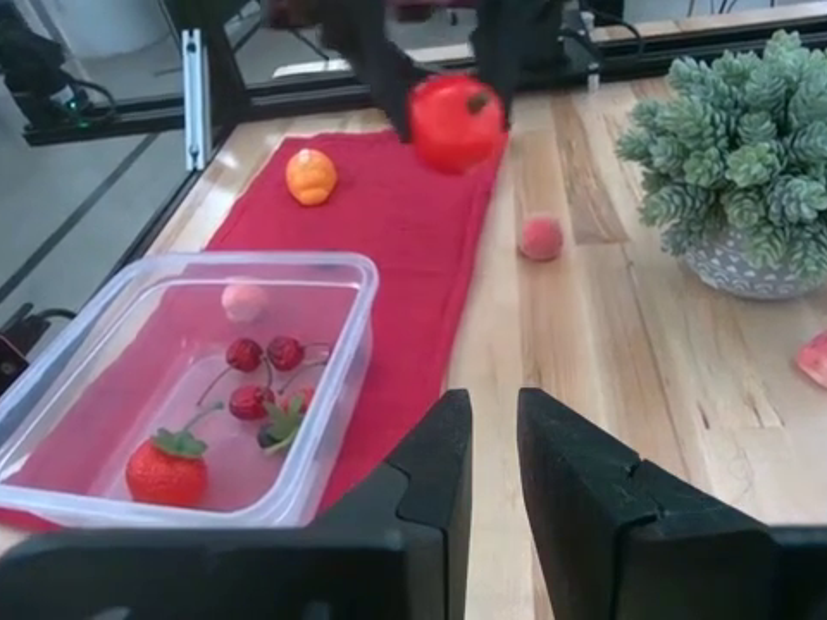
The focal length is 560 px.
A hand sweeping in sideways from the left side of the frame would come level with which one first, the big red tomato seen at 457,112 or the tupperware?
The tupperware.
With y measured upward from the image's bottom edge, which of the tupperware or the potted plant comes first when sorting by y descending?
The potted plant.
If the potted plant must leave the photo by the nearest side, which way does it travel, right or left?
Right.
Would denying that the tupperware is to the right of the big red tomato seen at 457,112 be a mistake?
No.
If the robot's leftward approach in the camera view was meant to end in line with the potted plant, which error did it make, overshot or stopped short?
Overshot.
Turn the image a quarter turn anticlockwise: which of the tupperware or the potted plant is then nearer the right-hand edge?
The tupperware.
